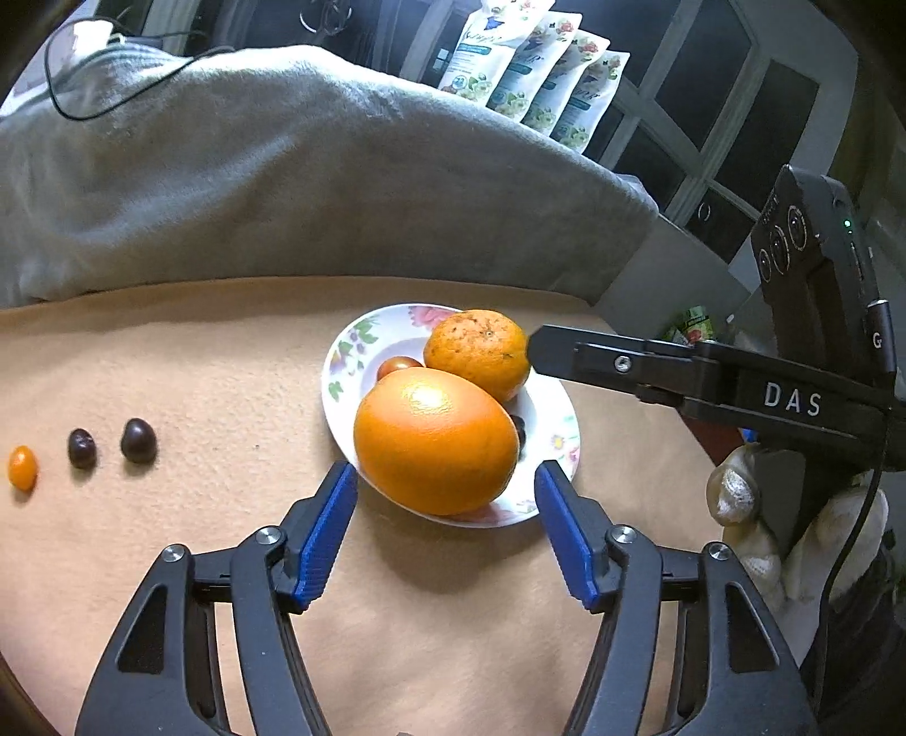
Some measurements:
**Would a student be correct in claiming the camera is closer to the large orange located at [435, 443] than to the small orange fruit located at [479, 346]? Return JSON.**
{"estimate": "yes"}

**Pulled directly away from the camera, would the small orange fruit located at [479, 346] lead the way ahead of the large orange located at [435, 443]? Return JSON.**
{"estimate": "yes"}

